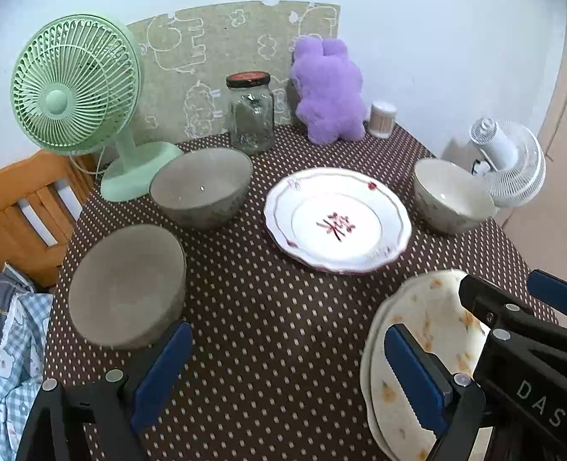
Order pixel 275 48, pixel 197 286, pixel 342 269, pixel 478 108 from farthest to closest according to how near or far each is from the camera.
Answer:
pixel 478 108, pixel 275 48, pixel 197 286, pixel 342 269

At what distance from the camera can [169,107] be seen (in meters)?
0.443

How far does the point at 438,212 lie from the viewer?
0.267 meters

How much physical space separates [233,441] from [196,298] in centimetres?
15.0

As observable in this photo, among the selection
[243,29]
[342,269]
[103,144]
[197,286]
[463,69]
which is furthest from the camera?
[463,69]

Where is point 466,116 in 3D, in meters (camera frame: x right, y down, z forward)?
(0.584, -0.382, 0.616)

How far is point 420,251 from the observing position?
0.294 m

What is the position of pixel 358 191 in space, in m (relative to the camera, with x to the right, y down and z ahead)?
(0.103, -0.055, 0.343)

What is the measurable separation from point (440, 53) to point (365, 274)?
627 mm

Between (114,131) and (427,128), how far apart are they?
0.761m

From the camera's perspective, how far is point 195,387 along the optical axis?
0.624 feet

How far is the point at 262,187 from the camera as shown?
1.242 ft

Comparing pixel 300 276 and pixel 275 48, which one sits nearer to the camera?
pixel 300 276

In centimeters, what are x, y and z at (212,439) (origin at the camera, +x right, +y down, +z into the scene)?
(-6.1, 17.4, 15.8)

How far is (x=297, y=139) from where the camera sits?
487 mm

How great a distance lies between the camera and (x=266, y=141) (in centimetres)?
42.9

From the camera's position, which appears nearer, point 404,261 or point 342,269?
point 342,269

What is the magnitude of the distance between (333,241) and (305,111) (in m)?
0.265

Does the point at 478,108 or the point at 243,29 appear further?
the point at 478,108

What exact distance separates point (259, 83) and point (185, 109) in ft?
0.639

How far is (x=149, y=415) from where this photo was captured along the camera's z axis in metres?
0.058

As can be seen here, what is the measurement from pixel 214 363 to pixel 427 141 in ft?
2.593

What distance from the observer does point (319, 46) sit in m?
0.403
